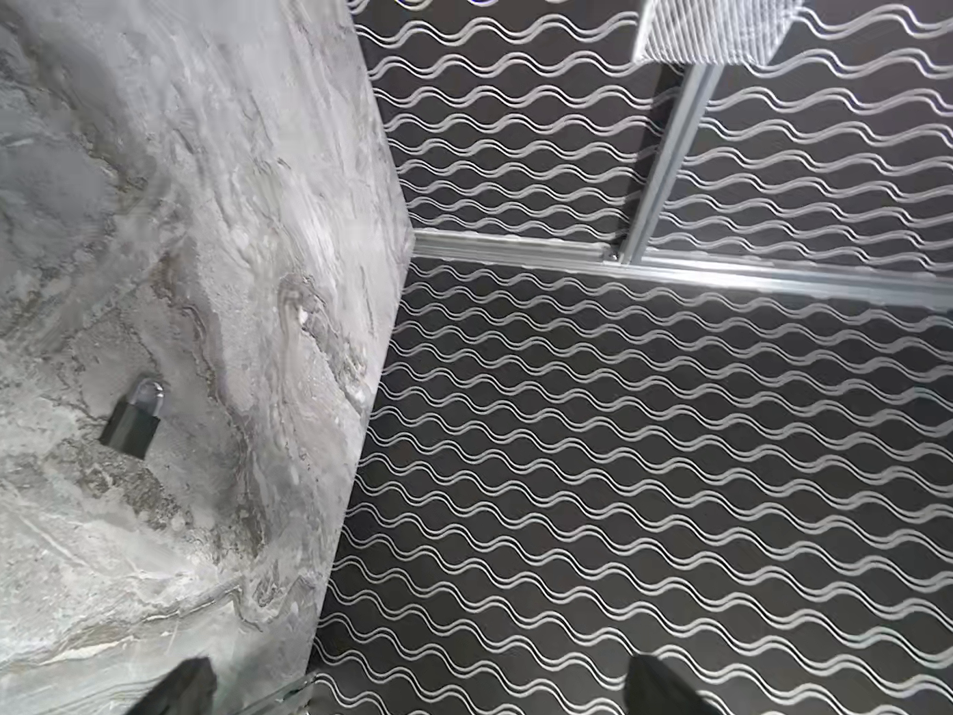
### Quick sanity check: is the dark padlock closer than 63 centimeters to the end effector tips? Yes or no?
Yes.

